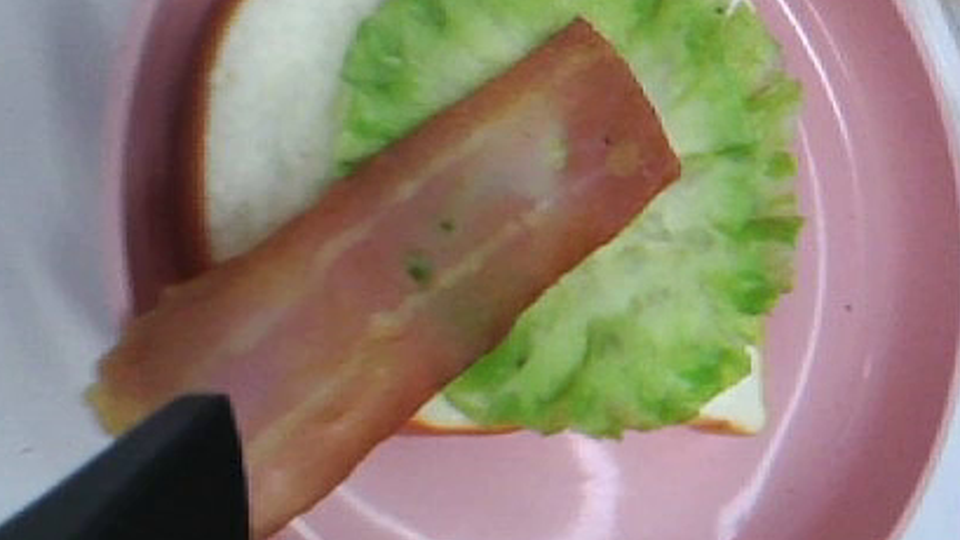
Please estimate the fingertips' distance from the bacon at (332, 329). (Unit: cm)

9.9

